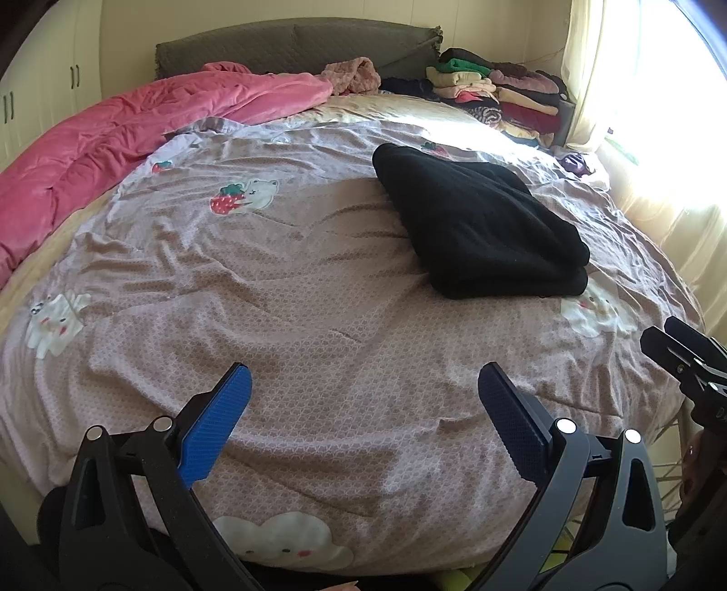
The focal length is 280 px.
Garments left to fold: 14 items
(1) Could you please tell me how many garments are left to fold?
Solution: 14 items
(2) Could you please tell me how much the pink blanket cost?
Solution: Sorry, the photo can't show its price.
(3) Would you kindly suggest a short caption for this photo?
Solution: Gripper view of laundry folding
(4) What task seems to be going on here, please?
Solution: It looks like clothes are being folded and stacked on a bed.
(5) Distance of the spot at (x=537, y=191) from the lens? Measure in cm.
Solution: Approximately 42.2 centimeters.
